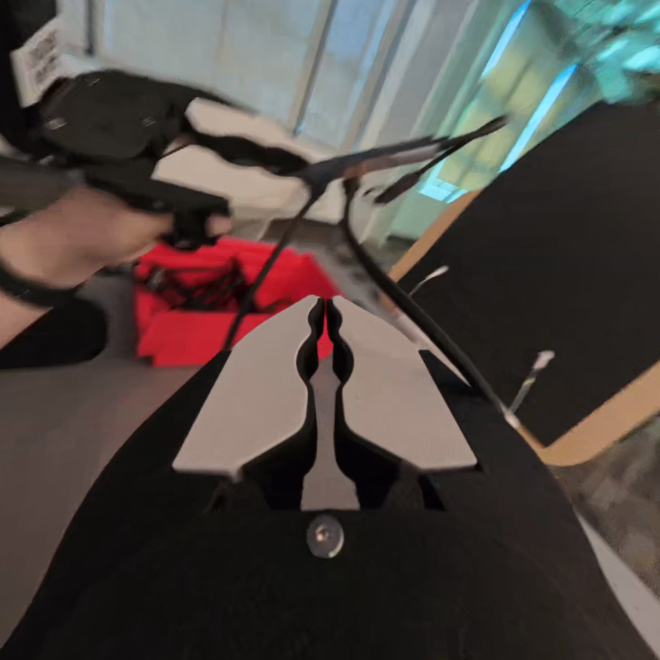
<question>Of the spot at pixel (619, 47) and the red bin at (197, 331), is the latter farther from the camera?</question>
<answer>No</answer>
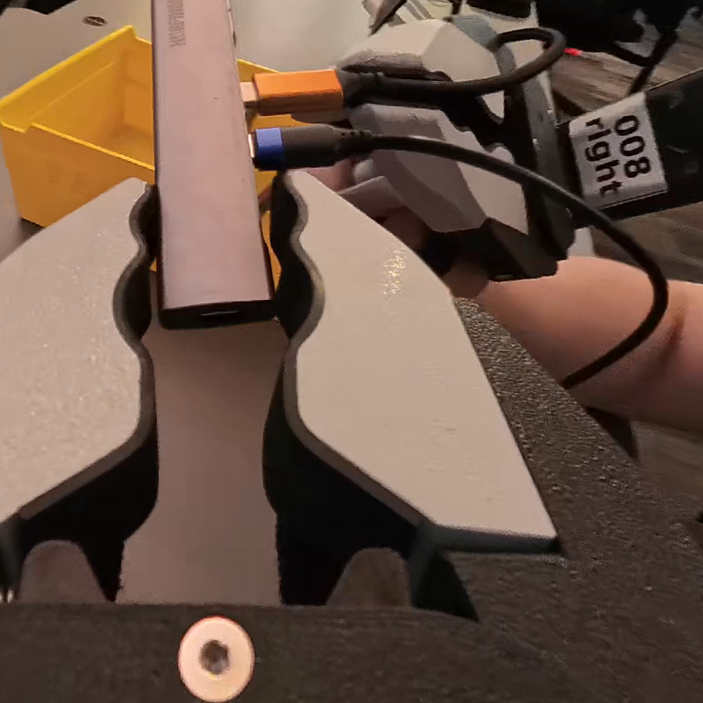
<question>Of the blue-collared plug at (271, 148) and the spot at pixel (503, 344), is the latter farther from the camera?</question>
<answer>No</answer>
